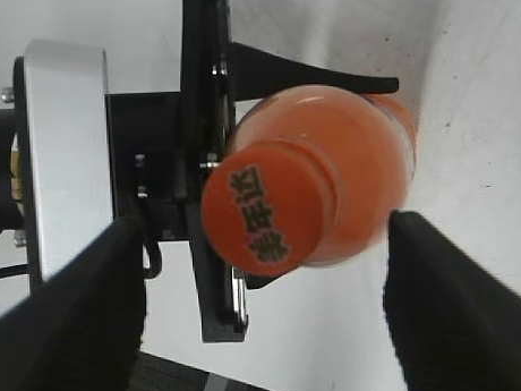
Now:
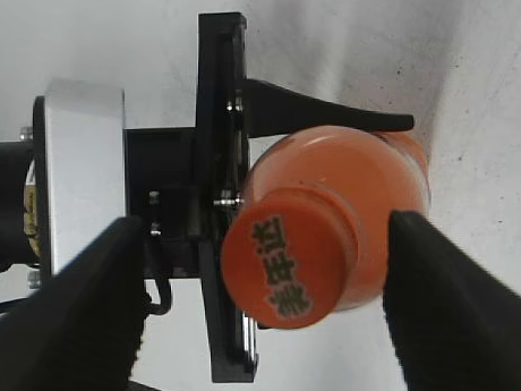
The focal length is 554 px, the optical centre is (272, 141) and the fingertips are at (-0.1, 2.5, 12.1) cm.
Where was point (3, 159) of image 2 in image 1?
out of view
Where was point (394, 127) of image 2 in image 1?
[379, 89]
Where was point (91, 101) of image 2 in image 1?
[72, 60]
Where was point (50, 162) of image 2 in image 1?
[32, 123]
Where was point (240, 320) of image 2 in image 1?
[230, 281]
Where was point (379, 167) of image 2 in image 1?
[362, 124]
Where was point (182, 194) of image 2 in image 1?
[168, 156]
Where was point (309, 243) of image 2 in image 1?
[287, 192]
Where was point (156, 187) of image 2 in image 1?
[142, 150]
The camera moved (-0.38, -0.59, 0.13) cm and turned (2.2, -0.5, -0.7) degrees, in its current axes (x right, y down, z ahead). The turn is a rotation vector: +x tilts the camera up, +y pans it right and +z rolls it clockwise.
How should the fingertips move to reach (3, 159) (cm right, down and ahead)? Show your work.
Same point in image 1: out of view, so can't triangulate
Depth by eye ≈ 23.7 cm
Right of the camera = (x - centre x) · depth / focal length = (3 - 272) · 23.7 / 554 = -11.5 cm
Down from the camera = (y - centre y) · depth / focal length = (159 - 141) · 23.7 / 554 = 0.8 cm
Offset = (right, down, depth) - fingertips = (-11.5, 0.8, 23.7) - (-0.1, 2.5, 12.1) = (-11.4, -1.7, 11.6) cm
If I closed now, would that point be between the fingertips? no
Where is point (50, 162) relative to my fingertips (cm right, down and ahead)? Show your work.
Same point in image 1: (32, 123)
Lens distortion: small
Corrected for the turn = (32, 123) rotated by (-2.2, 0.5, 0.7) degrees = (38, 141)
Shift in y = 141 - 162 = -21 px
Pixels from centre = 141 - 141 = 0 px
Depth = (focal length · move down - pixels from centre · move ahead) / shift = (554 · (-0.59) - 0 · 0.13) / (-21) = (-326.86 - 0) / (-21) = -326.86 / (-21) = 15.6 cm
Right of the camera = (x - centre x) · depth / focal length = (50 - 272) · 15.6 / 554 = -6.3 cm
Down from the camera = (y - centre y) · depth / focal length = (162 - 141) · 15.6 / 554 = 0.6 cm
Offset = (right, down, depth) - fingertips = (-6.3, 0.6, 15.6) - (-0.1, 2.5, 12.1) = (-6.2, -1.9, 3.5) cm
If I closed now, would that point be between the fingertips? no
